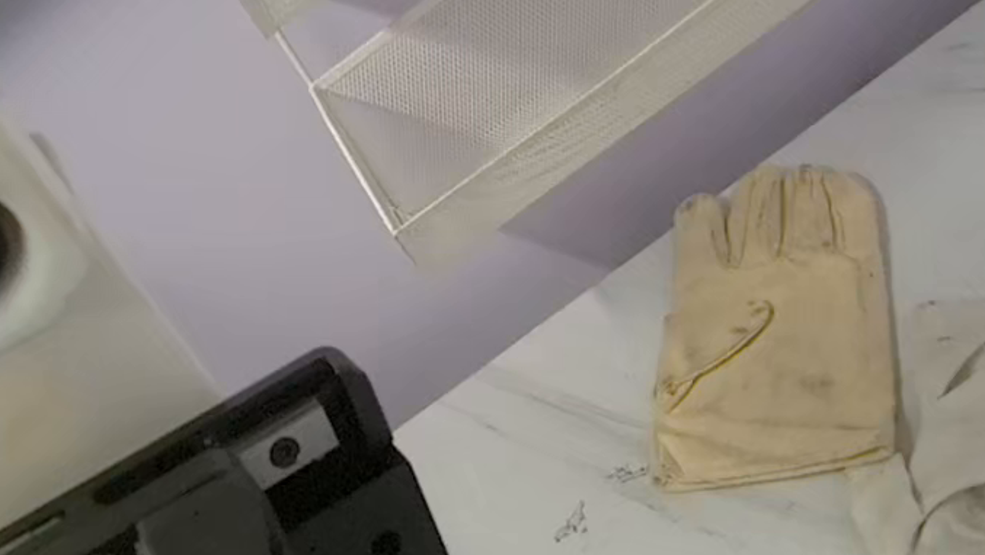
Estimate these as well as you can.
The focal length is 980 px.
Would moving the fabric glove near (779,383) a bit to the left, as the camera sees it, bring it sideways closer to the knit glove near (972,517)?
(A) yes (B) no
B
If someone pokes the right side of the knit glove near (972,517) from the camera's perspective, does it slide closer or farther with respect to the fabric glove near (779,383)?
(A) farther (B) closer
B
